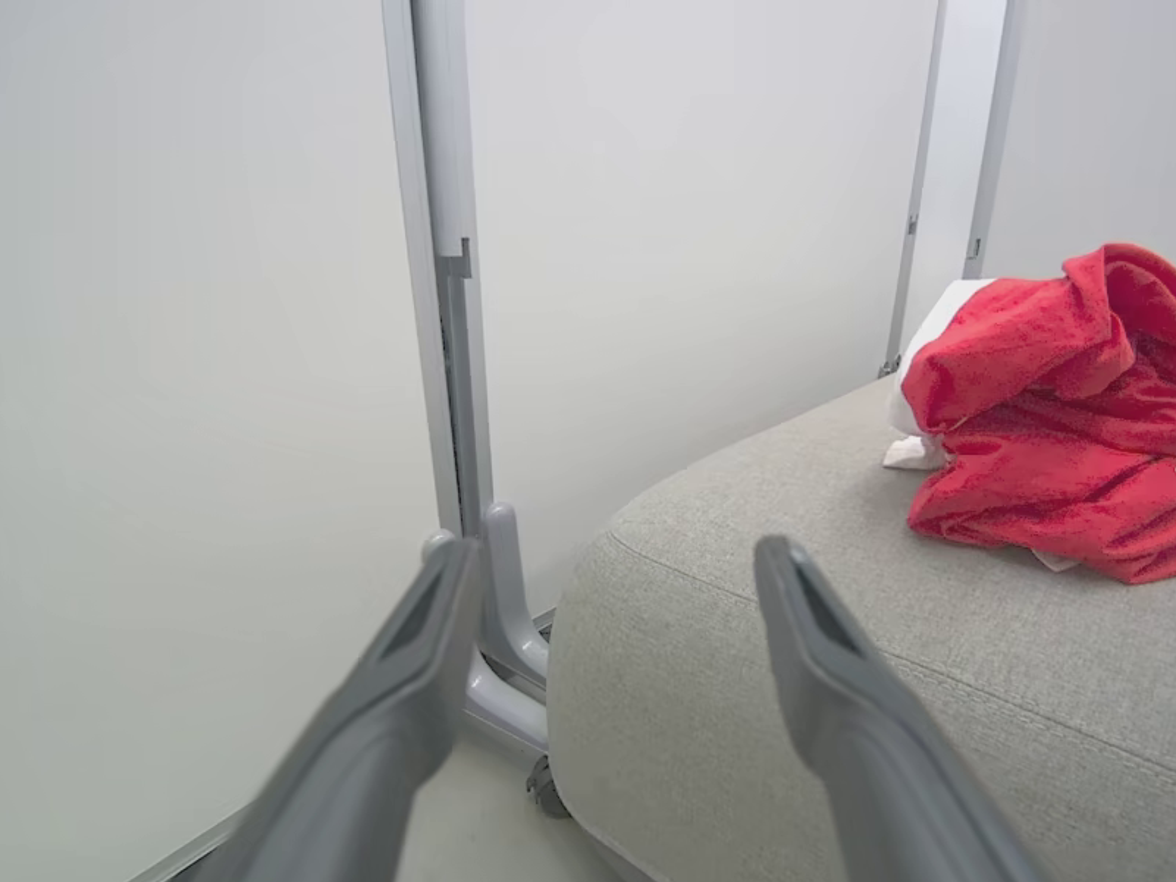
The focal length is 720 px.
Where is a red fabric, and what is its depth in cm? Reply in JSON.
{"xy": [1073, 386], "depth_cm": 34.8}
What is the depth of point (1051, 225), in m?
1.235
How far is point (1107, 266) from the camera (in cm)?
33.5
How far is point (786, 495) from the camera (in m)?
0.471
